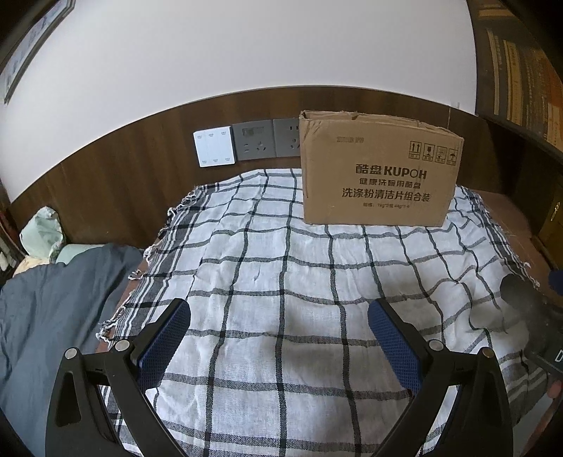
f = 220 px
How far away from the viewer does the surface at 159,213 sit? 56.2 cm
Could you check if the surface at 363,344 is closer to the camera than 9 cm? nope
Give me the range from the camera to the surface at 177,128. 40.6 cm
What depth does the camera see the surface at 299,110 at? 37.6 cm
